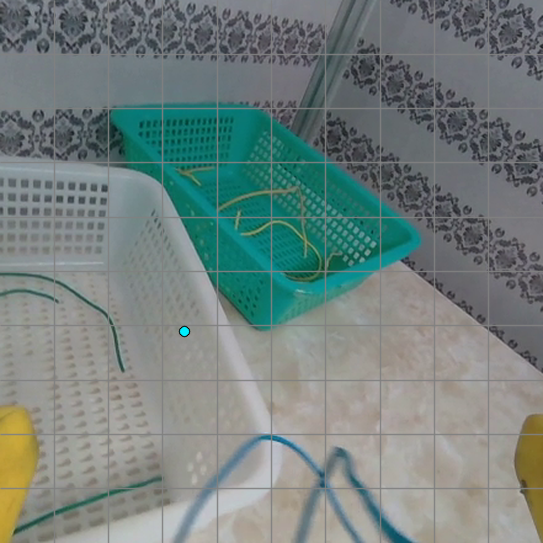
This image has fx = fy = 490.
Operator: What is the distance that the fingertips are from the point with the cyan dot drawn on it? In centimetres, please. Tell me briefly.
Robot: Looks like 32.0 centimeters.
